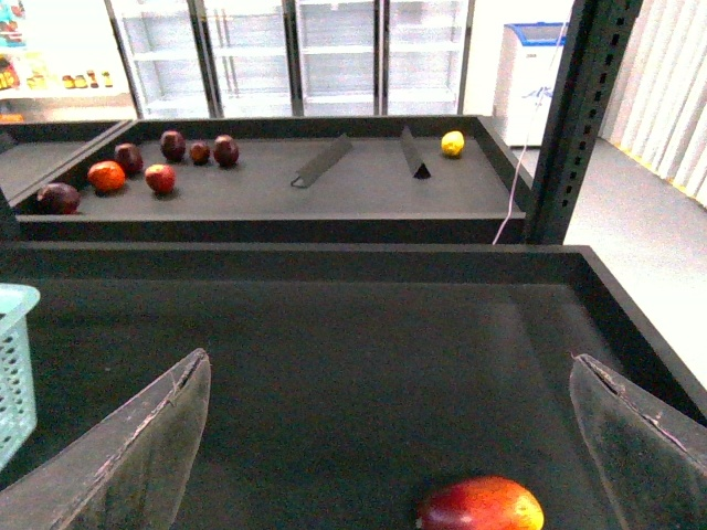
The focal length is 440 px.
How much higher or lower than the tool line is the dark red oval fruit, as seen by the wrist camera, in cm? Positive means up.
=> -31.3
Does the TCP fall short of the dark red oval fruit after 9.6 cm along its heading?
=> Yes
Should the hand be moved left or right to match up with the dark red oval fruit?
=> right
